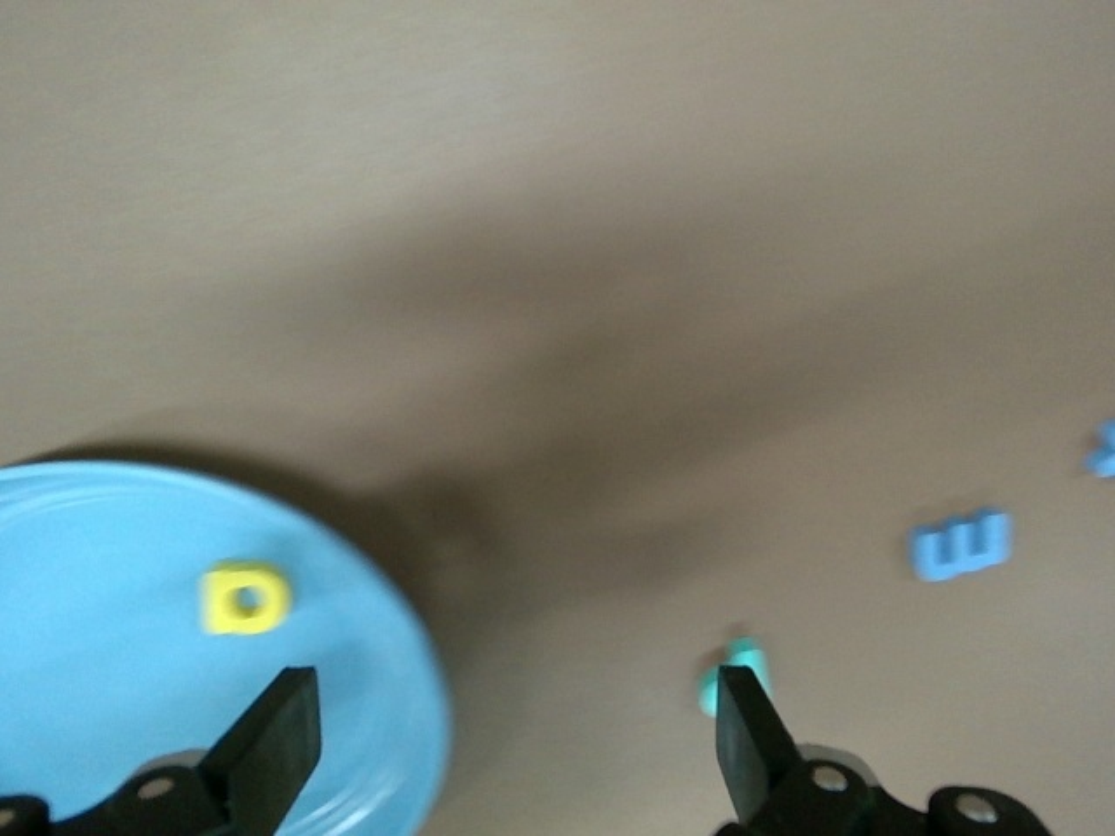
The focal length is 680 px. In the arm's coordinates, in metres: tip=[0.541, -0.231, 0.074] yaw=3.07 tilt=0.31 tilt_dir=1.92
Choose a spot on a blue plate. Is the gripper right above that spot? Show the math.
Blue plate: pixel (114, 678)
Where the gripper would land: (502, 520)
Gap right in the picture ≈ -0.136 m
Gap up in the picture ≈ -0.043 m
Picture right, in the arm's axes = (cos(yaw), sin(yaw)) = (cos(3.07), sin(3.07)) = (-0.997, 0.072)
Picture up, in the arm's axes = (-sin(yaw), cos(yaw)) = (-0.072, -0.997)
Move = gap right * picture right + gap up * picture up = -0.136 * (-0.997, 0.072) + (-0.043) * (-0.072, -0.997) = (0.139, 0.033) m
New position = tip + move = (0.541, -0.231) + (0.139, 0.033) = (0.680, -0.198) m
Length of the move = sqrt(0.139^2 + 0.033^2) = 0.143 m
Lined up (within 0.02 m)? 0.143 >= 0.02, so no
